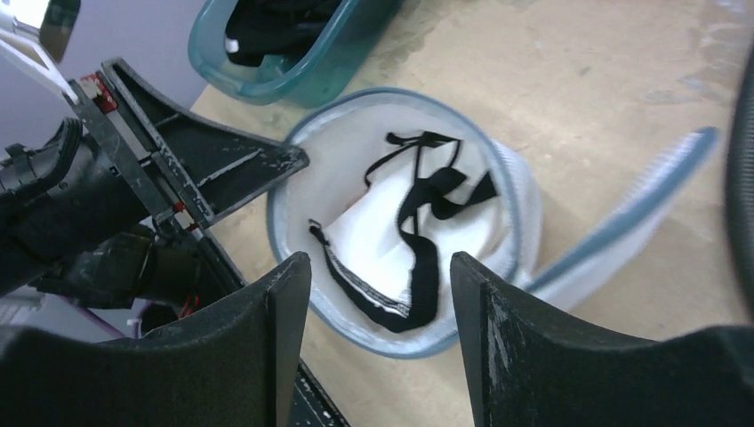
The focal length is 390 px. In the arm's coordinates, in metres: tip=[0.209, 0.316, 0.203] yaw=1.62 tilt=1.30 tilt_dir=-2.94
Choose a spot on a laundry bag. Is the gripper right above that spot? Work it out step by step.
Laundry bag: at (414, 191)
Going straight down, the gripper lands at: (493, 316)
Error right in the picture ~ -0.024 m
Error up in the picture ~ 0.074 m
Picture right, in the arm's axes = (cos(yaw), sin(yaw)) = (cos(1.62), sin(1.62)) = (-0.049, 0.999)
Picture up, in the arm's axes = (-sin(yaw), cos(yaw)) = (-0.999, -0.049)
Move = error right * picture right + error up * picture up = -0.024 * (-0.049, 0.999) + 0.074 * (-0.999, -0.049) = (-0.073, -0.028) m
New position = tip + move = (0.209, 0.316) + (-0.073, -0.028) = (0.136, 0.288) m
Distance to move = sqrt((-0.073)**2 + (-0.028)**2) = 0.078 m
Lined up (within 0.02 m)? 0.078 >= 0.02, so no
